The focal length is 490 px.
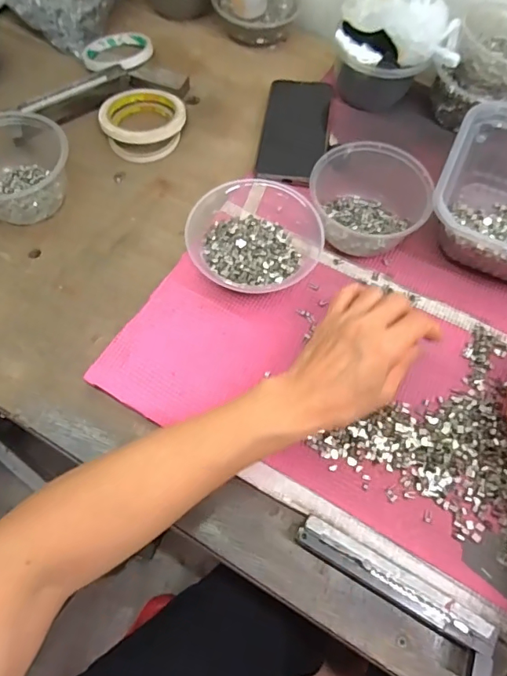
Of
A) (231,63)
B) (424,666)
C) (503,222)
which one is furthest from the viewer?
(231,63)

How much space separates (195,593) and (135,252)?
0.389m

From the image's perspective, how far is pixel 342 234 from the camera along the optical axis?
469mm

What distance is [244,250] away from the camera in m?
0.469

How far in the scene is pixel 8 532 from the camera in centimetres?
29.5

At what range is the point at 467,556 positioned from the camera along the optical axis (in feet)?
1.239

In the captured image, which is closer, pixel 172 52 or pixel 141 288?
pixel 141 288

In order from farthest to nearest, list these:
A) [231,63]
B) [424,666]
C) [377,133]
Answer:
[231,63]
[377,133]
[424,666]

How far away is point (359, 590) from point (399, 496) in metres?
0.078

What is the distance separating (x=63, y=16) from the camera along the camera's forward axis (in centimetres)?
60.2

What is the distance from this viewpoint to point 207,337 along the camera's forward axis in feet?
1.481

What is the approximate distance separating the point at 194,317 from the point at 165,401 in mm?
84

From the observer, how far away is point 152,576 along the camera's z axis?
3.253 ft

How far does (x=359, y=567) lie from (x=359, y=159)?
395mm

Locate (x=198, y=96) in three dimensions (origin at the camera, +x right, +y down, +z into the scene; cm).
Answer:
(-6.7, -29.7, 60.2)

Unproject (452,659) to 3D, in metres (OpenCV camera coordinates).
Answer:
(0.145, 0.235, 0.358)

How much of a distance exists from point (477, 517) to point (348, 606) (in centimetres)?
12.3

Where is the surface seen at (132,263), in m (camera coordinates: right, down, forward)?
(-0.123, -0.075, 0.497)

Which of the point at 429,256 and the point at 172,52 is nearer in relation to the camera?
the point at 429,256

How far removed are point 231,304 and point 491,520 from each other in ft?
0.936

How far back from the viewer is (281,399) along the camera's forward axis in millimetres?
348

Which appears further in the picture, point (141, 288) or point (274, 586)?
point (141, 288)

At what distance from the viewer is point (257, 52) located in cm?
64.4
